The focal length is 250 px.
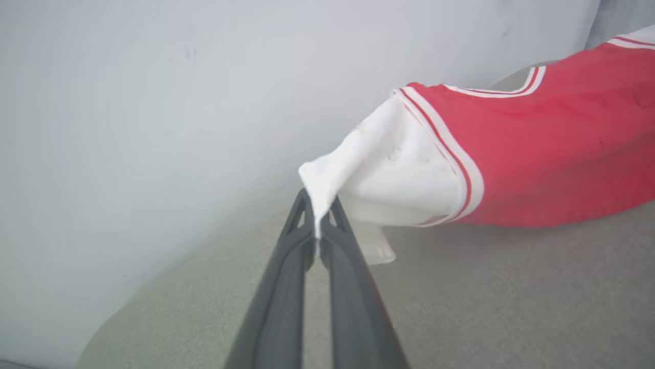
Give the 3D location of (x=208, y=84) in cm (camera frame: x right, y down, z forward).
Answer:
(-19.1, -15.1, 41.0)

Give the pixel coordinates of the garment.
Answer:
[552,154]

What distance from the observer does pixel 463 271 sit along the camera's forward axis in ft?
0.903

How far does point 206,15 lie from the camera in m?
0.361

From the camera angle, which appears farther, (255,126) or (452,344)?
(255,126)

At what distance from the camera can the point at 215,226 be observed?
0.563m

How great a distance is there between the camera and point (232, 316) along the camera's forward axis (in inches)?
12.28

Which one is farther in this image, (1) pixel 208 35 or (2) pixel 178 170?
(2) pixel 178 170

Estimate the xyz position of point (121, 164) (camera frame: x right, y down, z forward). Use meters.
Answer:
(-0.350, -0.021, 0.425)

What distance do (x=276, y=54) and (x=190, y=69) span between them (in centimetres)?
13.9

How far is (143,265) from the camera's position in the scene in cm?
55.2

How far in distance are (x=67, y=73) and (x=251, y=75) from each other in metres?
0.256

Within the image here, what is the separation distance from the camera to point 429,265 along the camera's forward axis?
0.957 ft

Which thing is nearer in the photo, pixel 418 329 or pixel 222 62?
pixel 418 329

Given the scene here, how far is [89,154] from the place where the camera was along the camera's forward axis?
1.308 feet

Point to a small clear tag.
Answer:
(375, 243)

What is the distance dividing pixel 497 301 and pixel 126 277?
70.0cm

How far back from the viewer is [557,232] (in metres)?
0.274

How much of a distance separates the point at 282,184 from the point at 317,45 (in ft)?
0.957
